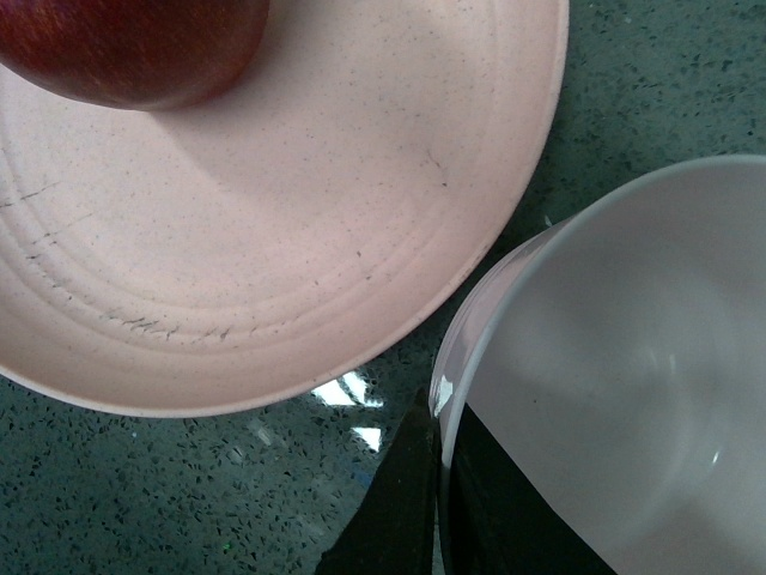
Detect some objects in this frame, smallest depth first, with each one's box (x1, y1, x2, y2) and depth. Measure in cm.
- red apple: [0, 0, 269, 110]; 10.6 cm
- pink plate: [0, 0, 567, 417]; 16.1 cm

